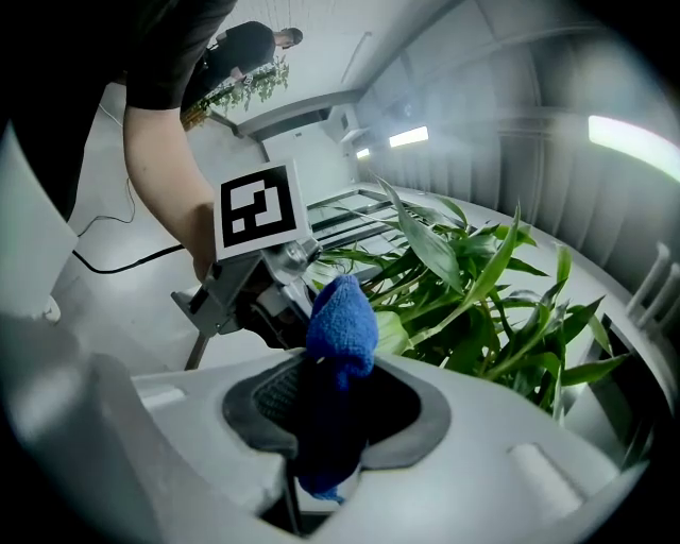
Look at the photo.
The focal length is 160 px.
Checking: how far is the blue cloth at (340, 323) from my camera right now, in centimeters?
8.2

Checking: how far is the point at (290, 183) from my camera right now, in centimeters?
9.6

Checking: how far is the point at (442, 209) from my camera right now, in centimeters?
180.2

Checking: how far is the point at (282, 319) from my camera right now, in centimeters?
11.9

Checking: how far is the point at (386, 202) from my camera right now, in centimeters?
259.9

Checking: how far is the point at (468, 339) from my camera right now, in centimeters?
19.8

